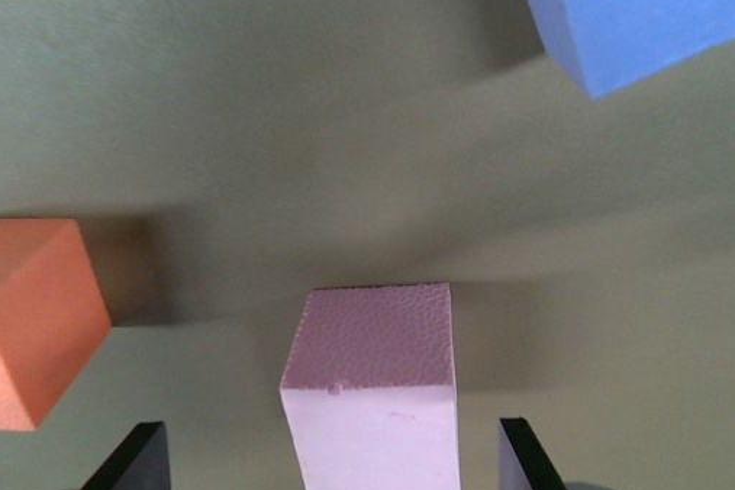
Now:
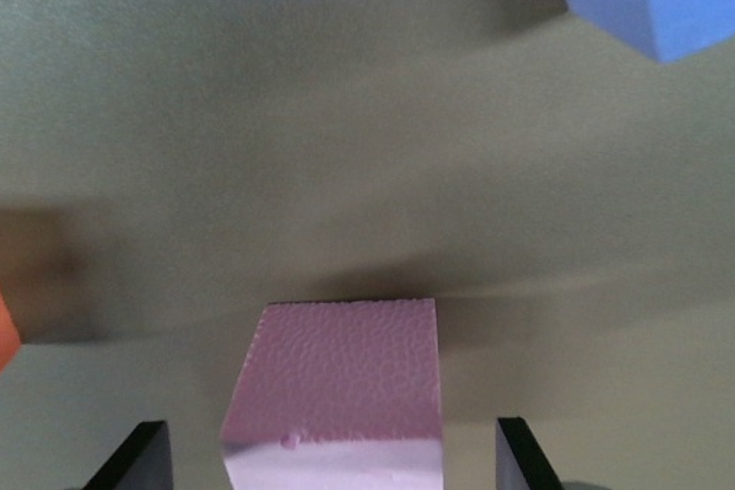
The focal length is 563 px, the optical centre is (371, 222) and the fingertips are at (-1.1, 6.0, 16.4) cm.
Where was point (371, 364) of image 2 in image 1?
[397, 333]
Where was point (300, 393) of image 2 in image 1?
[342, 355]
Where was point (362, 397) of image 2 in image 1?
[390, 357]
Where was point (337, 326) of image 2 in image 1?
[369, 306]
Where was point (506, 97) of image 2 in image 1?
[500, 119]
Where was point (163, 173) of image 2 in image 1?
[229, 184]
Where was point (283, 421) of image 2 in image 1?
[329, 375]
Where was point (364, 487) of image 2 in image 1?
[393, 427]
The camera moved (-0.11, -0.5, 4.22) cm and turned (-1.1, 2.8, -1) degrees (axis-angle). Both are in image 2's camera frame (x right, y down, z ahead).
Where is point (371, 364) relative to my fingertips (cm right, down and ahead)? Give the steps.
Match in image 1: (397, 333)
Lens distortion: small
Without the rotation = (397, 333) rotated by (1.1, -2.8, 1) degrees = (368, 322)
Parallax in y = 322 - 364 = -42 px
Pixels from centre = 322 - 222 = 100 px
Depth = (focal length × move down - pixels from centre × move ahead) / parallax = (563 × (-0.5) - 100 × 4.22) / (-42) = (-281.5 - 422) / (-42) = -703.5 / (-42) = 16.8 cm
Right of the camera = (x - centre x) × depth / focal length = (371 - 371) × 16.8 / 563 = 0.0 cm
Down from the camera = (y - centre y) × depth / focal length = (364 - 222) × 16.8 / 563 = 4.2 cm
Offset = (right, down, depth) - fingertips = (0.0, 4.2, 16.8) - (-1.1, 6.0, 16.4) = (1.1, -1.8, 0.4) cm
Between the fingers? maybe
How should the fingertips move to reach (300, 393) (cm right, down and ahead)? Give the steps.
Match in image 1: (342, 355)
Lens distortion: small
Without the rotation = (342, 355) rotated by (1.1, -2.8, 1) degrees = (312, 343)
Parallax in y = 343 - 393 = -50 px
Pixels from centre = 343 - 222 = 121 px
Depth = (focal length × move down - pixels from centre × move ahead) / parallax = (563 × (-0.5) - 121 × 4.22) / (-50) = (-281.5 - 510.62) / (-50) = -792.12 / (-50) = 15.8 cm
Right of the camera = (x - centre x) × depth / focal length = (300 - 371) × 15.8 / 563 = -2.0 cm
Down from the camera = (y - centre y) × depth / focal length = (393 - 222) × 15.8 / 563 = 4.8 cm
Offset = (right, down, depth) - fingertips = (-2.0, 4.8, 15.8) - (-1.1, 6.0, 16.4) = (-0.9, -1.2, -0.6) cm
Between the fingers? maybe
